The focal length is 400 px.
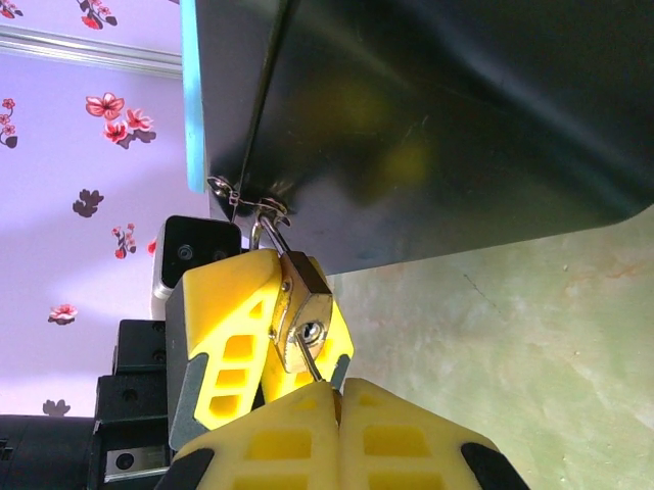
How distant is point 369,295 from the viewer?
389mm

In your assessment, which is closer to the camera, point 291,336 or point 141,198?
point 291,336

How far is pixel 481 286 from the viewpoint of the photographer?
225mm

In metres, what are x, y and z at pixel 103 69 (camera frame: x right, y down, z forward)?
(-0.455, -0.354, 0.792)

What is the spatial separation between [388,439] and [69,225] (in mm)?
832

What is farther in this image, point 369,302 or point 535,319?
point 369,302

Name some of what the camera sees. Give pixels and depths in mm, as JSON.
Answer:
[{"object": "small brass padlock", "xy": [304, 307], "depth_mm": 113}, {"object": "thin silvery key", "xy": [309, 359], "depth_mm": 123}]

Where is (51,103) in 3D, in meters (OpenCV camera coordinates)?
(-0.535, -0.273, 0.757)

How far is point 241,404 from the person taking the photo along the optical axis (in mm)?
138

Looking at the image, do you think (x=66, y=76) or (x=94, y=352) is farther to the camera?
(x=66, y=76)

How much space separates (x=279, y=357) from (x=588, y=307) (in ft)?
0.408

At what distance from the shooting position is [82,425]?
20.3 centimetres

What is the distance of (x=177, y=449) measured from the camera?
134 millimetres

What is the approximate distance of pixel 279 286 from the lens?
12.5cm

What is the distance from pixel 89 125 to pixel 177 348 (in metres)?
0.807

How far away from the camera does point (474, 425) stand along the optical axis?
0.733ft

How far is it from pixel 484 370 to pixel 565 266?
0.078 metres

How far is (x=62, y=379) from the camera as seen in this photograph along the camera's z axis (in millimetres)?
696
